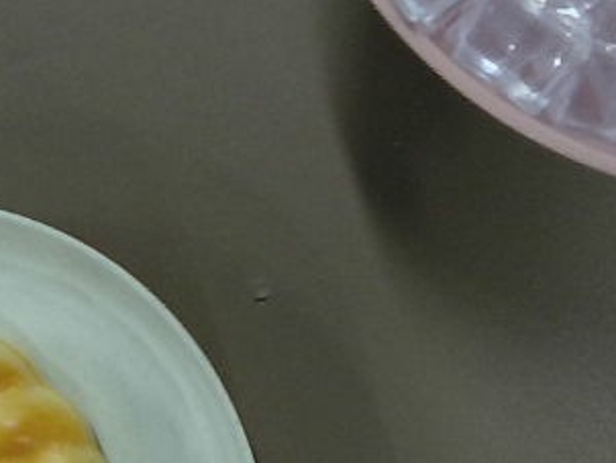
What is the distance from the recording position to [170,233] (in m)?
0.295

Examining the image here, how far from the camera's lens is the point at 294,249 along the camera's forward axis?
292 mm

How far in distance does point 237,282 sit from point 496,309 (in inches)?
3.12

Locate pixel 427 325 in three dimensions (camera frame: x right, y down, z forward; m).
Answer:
(0.036, 0.028, 0.290)

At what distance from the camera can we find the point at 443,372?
29.0cm

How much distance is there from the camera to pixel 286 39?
286mm

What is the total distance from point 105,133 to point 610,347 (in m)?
0.167

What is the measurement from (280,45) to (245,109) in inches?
0.88

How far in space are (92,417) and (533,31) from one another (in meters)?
0.179

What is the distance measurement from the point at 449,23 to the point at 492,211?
0.333 feet

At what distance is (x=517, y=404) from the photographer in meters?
0.289

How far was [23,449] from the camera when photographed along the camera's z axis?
0.906ft

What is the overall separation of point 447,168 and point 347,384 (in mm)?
72

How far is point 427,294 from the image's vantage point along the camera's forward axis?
289 mm

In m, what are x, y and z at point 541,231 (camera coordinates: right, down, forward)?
(0.070, 0.000, 0.284)

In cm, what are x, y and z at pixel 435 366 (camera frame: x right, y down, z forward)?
(3.9, 4.0, 29.1)

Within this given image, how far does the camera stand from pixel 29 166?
298mm

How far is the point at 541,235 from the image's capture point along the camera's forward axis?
0.931 feet
